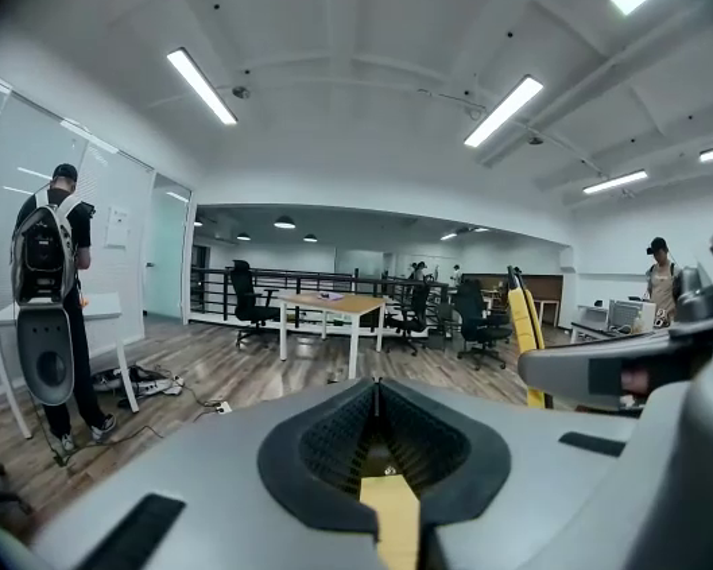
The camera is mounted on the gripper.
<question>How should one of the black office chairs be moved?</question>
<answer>Hold it by the backrest and roll it slowly, keeping its wheels clear of the cables on the floor.</answer>
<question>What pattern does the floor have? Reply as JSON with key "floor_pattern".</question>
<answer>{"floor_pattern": "wood planks"}</answer>
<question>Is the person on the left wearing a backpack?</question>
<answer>Yes, they are.</answer>
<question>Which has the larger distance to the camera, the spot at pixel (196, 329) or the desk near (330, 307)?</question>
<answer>The spot at pixel (196, 329).</answer>
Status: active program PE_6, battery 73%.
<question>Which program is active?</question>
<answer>The active program is PE_6.</answer>
